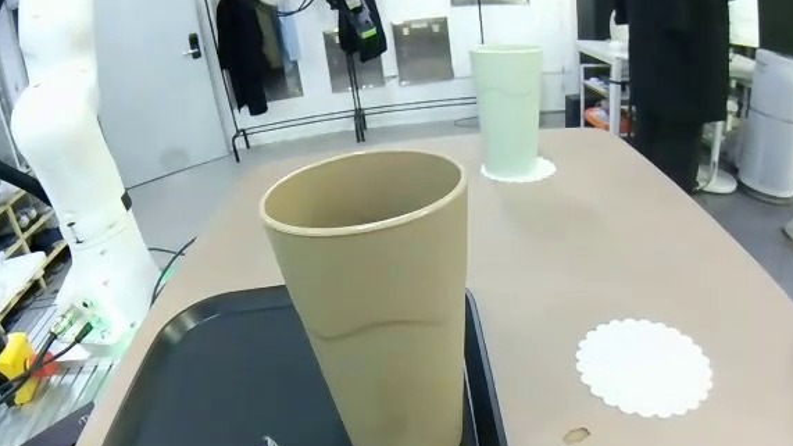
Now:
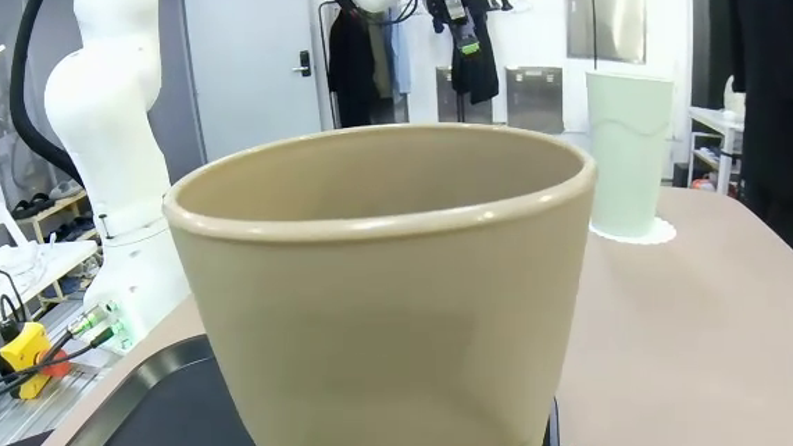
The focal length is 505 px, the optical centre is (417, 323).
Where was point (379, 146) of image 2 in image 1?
[361, 158]
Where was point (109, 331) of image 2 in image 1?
[88, 325]
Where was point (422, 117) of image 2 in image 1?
[316, 81]
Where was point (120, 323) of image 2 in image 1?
[96, 316]
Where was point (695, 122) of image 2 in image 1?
[582, 55]
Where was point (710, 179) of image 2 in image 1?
[602, 107]
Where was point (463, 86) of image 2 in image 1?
[351, 47]
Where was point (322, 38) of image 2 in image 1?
[209, 17]
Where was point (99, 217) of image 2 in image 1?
[67, 225]
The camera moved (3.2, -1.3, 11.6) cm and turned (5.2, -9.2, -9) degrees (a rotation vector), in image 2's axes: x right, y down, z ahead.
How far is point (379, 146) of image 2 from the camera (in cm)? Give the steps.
Same point in image 1: (361, 158)
Lens distortion: small
Without the rotation = (361, 158) rotated by (-5.2, 9.2, 9) degrees = (465, 207)
Shift in x = 465 - 379 = 86 px
Pixels from centre = 465 - 417 = 48 px
Depth = (focal length × move right - pixels from centre × move ahead) / shift = (505 × 3.2 - 48 × 11.6) / 86 = (1616 - 556.8) / 86 = 1059.2 / 86 = 12.3 cm
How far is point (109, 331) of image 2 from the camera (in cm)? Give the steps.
Same point in image 1: (88, 325)
Lens distortion: too large to triangulate
Estimated depth ≈ 56.8 cm
